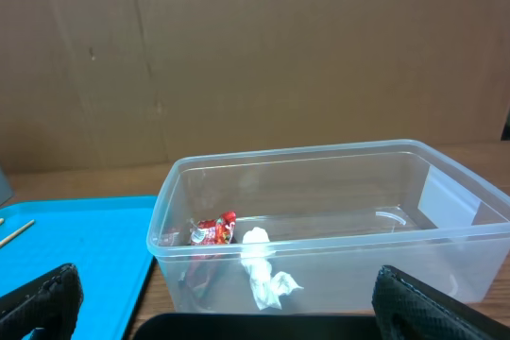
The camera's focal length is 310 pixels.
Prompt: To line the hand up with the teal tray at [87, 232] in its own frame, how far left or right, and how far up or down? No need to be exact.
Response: left by 20 cm, down by 20 cm

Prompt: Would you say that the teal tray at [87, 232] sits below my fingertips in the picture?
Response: no

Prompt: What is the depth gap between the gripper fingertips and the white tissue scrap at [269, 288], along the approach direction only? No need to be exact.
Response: 14 cm

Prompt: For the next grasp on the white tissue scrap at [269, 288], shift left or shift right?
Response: right

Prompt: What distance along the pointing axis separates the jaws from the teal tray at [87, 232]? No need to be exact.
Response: 29 cm

